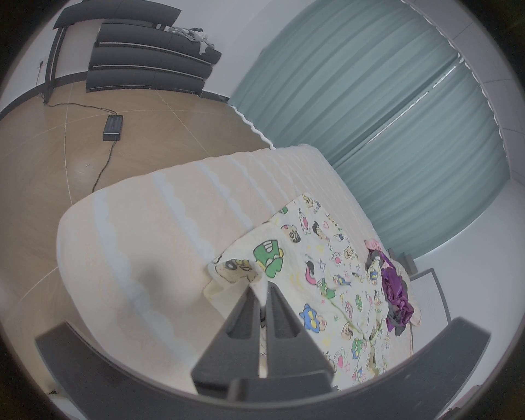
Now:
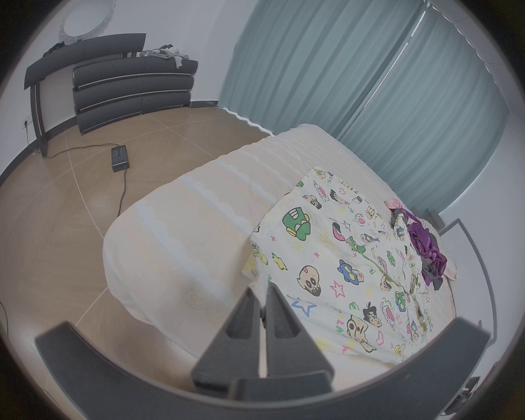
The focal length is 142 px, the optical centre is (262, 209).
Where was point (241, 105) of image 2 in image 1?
[250, 108]
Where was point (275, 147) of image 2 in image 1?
[269, 162]
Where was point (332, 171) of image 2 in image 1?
[321, 200]
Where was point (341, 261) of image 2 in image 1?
[306, 305]
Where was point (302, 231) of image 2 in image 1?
[273, 267]
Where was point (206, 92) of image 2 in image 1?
[219, 86]
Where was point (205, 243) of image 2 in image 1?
[154, 265]
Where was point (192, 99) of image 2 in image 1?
[204, 89]
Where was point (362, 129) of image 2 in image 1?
[360, 163]
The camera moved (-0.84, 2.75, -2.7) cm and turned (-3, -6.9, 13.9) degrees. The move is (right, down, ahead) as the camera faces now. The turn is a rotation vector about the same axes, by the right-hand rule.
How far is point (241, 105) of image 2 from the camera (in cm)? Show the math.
Match in image 1: (250, 108)
Lens distortion: too large to triangulate
Depth by eye ≈ 165.7 cm
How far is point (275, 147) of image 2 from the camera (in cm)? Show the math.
Match in image 1: (269, 162)
Lens distortion: small
Without the rotation = (269, 162) rotated by (3, 6.9, -13.9) degrees = (274, 151)
Parallax in y = 151 - 147 = 4 px, too small to triangulate
Depth by eye ≈ 38.5 cm
